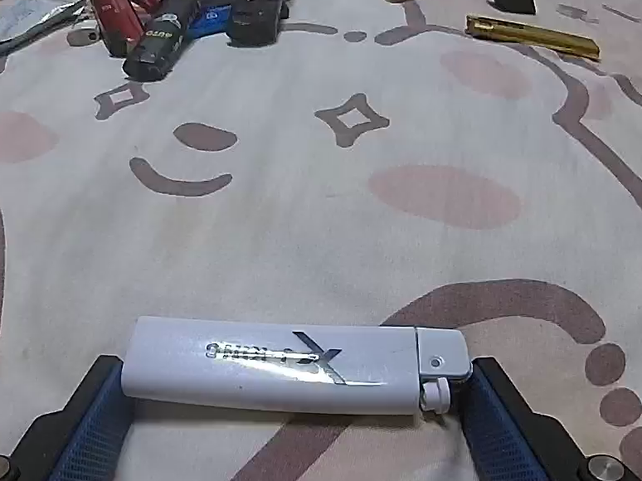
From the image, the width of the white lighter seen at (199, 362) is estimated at 2 cm.
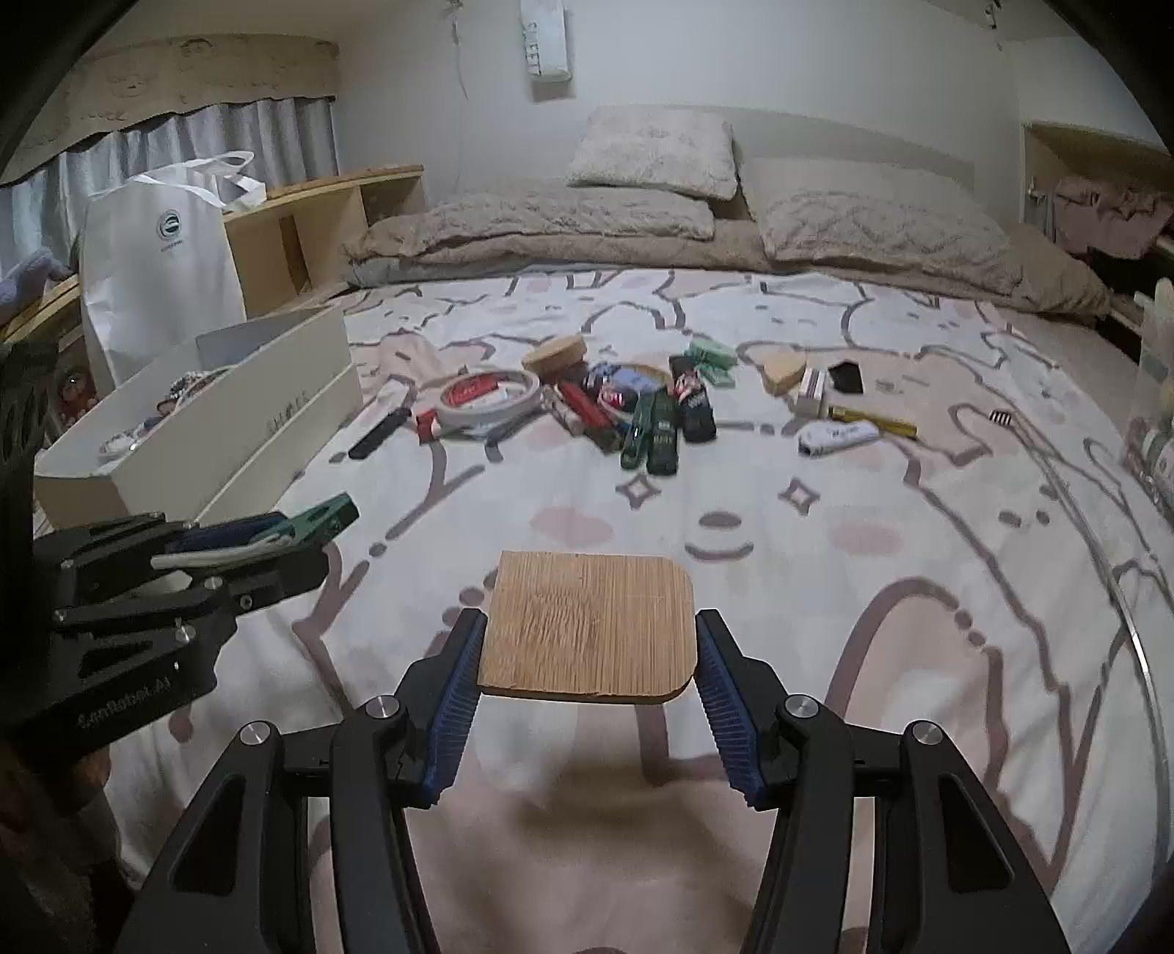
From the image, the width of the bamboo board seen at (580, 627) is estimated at 5 cm.
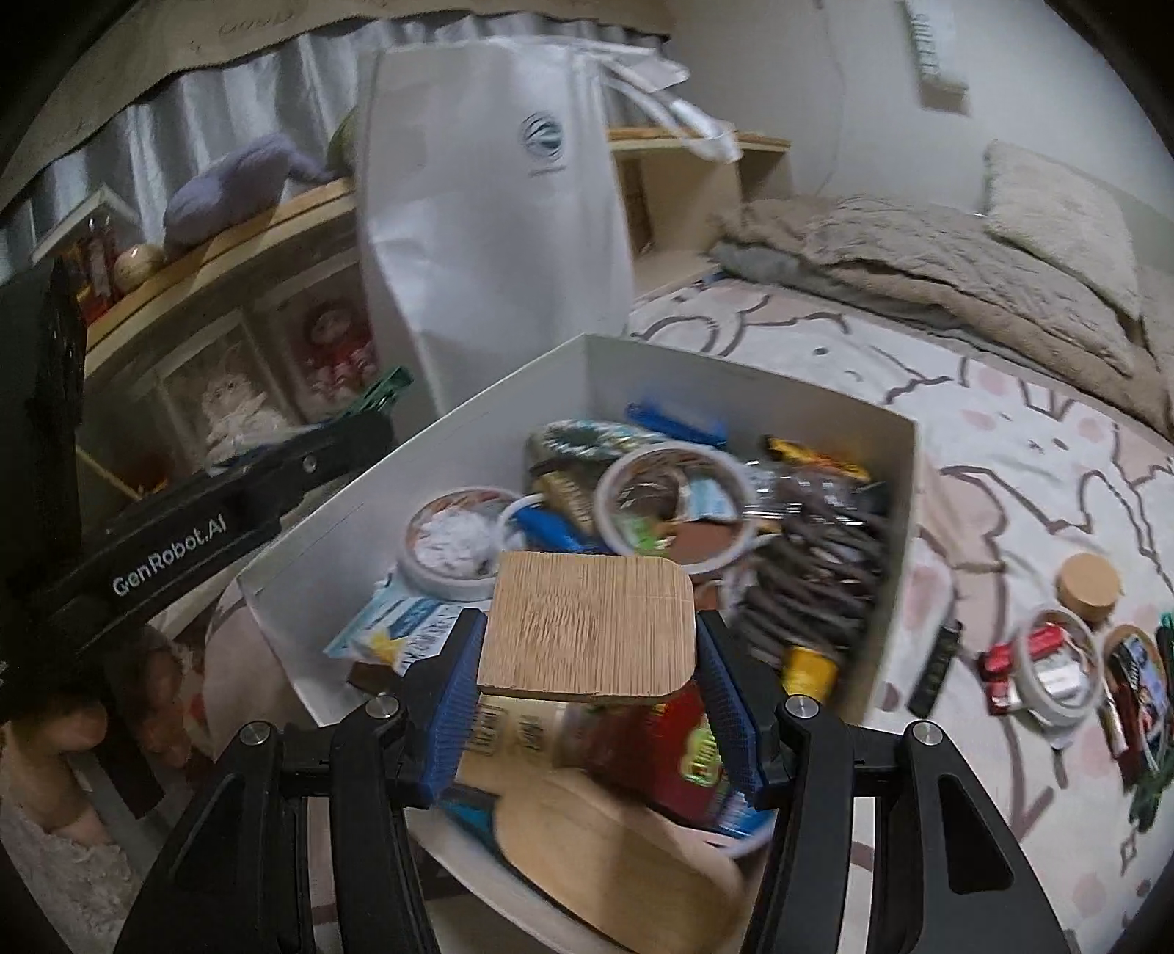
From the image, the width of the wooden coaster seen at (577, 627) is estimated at 5 cm.
